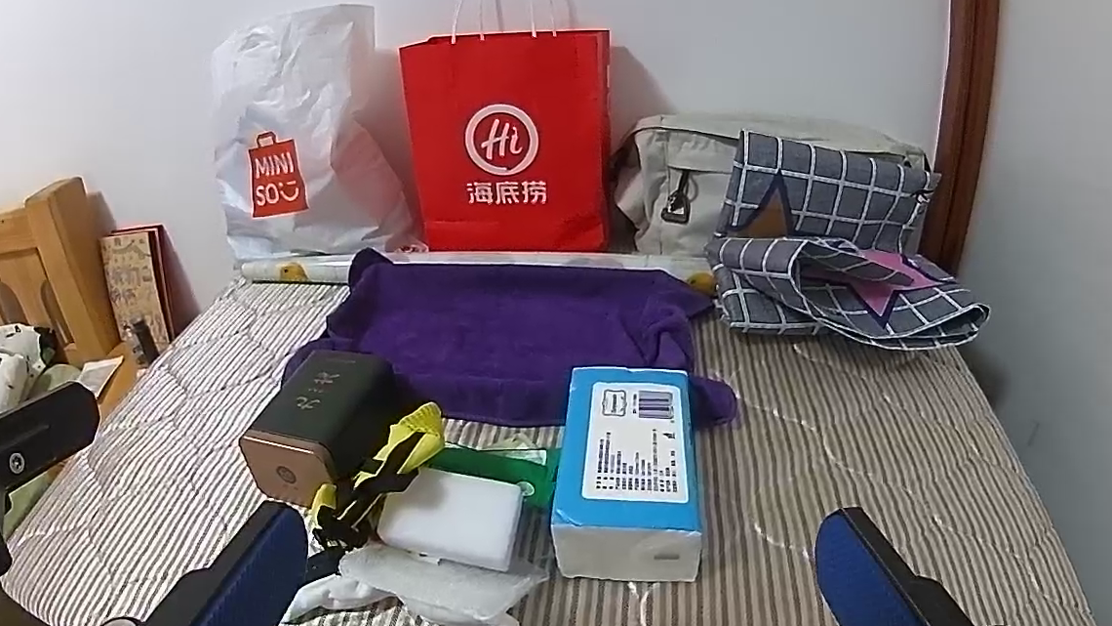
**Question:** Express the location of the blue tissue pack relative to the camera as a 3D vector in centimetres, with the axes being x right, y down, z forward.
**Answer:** [3.9, 9.7, 34.7]

